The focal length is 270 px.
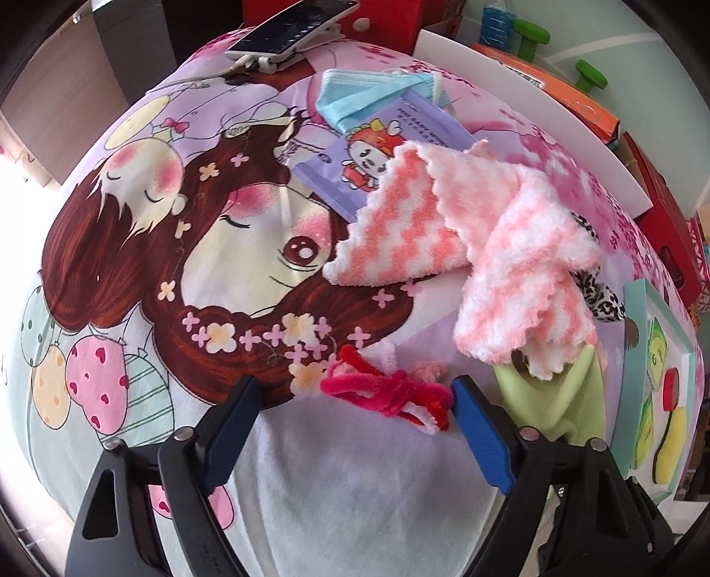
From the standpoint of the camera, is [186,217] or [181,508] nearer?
[181,508]

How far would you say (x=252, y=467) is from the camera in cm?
11.0

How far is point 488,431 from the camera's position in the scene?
0.079m

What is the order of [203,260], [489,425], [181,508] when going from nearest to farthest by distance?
1. [181,508]
2. [489,425]
3. [203,260]

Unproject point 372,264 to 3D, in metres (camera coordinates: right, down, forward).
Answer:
(0.009, -0.019, 0.128)

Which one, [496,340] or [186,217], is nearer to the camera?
[496,340]

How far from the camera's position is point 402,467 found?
118mm

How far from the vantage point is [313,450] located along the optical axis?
0.116m

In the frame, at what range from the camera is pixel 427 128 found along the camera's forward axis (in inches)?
5.51

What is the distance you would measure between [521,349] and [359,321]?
7.9 centimetres

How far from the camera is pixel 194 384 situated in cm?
11.7

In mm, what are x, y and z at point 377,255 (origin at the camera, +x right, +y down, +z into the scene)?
(11, -24, 128)

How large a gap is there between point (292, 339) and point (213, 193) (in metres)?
0.101

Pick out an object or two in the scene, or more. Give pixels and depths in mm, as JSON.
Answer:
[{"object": "blue face mask", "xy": [359, 95], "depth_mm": 144}]

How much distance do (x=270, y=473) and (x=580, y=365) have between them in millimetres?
157

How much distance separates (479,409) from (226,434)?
90mm

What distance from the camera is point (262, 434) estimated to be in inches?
4.51

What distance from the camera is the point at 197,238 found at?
13.4 cm
